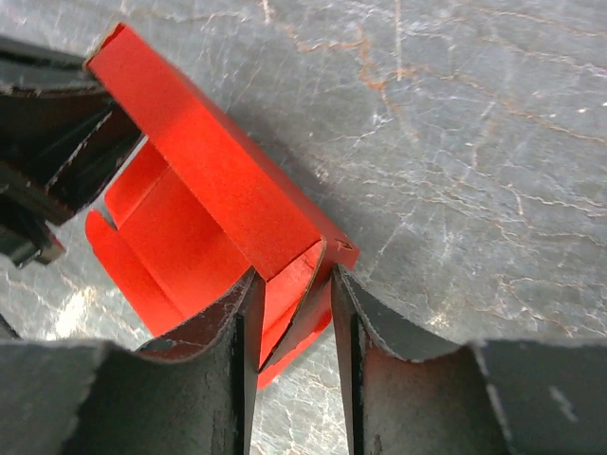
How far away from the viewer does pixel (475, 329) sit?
roughly 19.5 cm
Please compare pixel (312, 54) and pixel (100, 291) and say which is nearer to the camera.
pixel (312, 54)
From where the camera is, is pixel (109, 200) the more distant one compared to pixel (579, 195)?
yes
